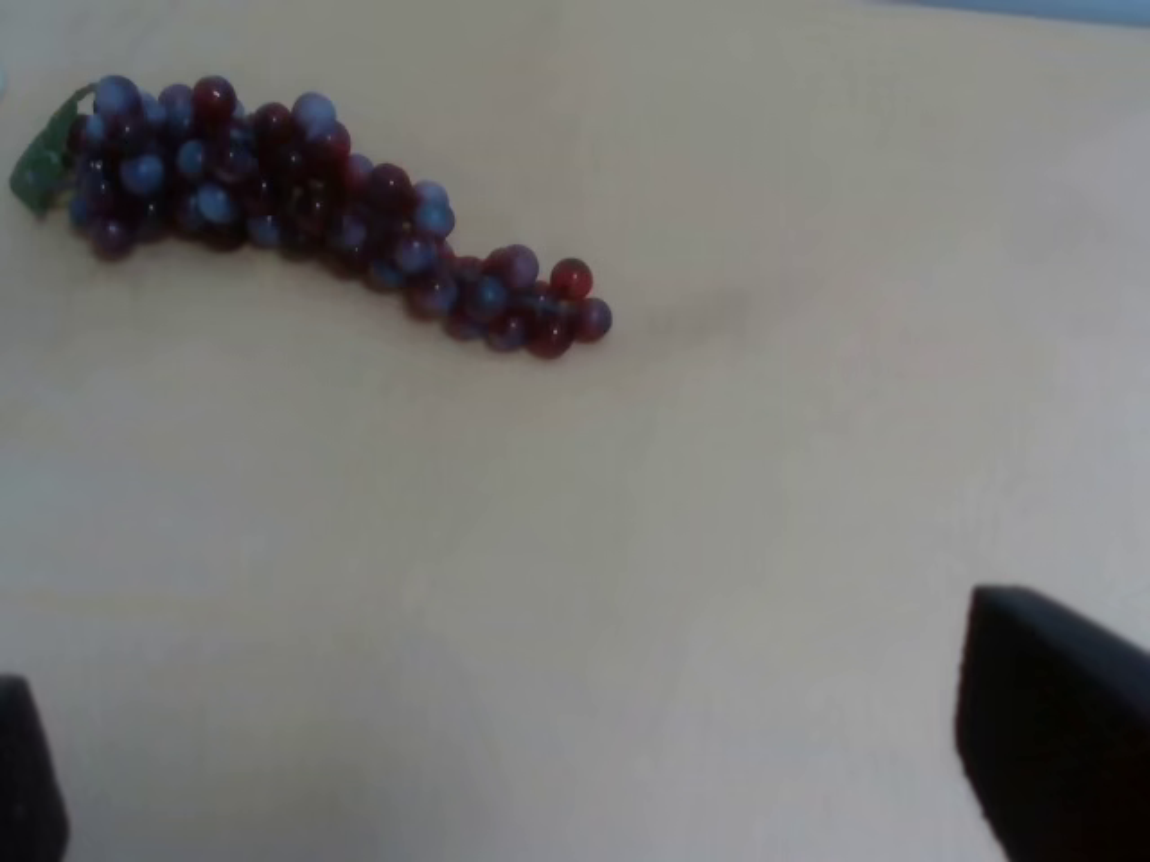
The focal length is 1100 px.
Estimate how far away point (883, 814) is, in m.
0.35
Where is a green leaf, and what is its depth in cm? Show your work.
Position in the image: (38, 175)
Endpoints: (24, 202), (81, 88)
Size in the image = √((81 − 24)² + (202 − 88)²) = 127 px
True size ≈ 6.4 cm
Distance = focal length × true size ÷ size in the image = 1100 × 6.4 ÷ 127 = 55.4 cm
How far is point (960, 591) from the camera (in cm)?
39.5
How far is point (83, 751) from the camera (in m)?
0.39
